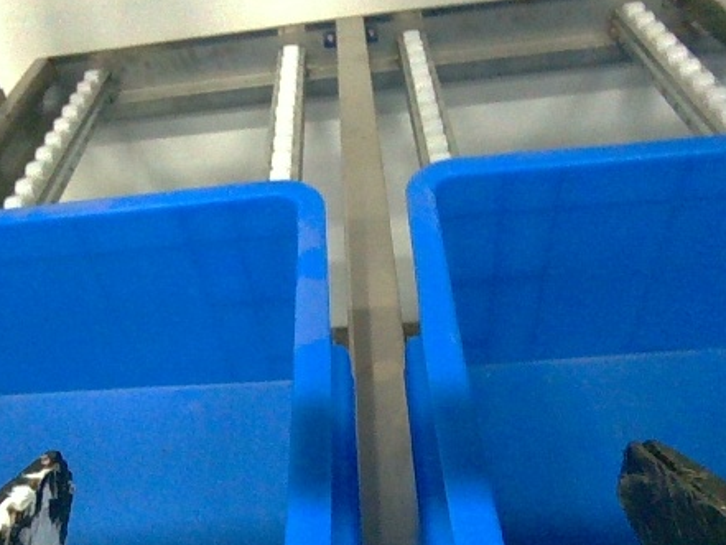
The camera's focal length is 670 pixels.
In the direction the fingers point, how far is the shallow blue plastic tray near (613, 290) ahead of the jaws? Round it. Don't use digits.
Eleven inches
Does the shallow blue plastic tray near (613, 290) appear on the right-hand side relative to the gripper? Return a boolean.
True
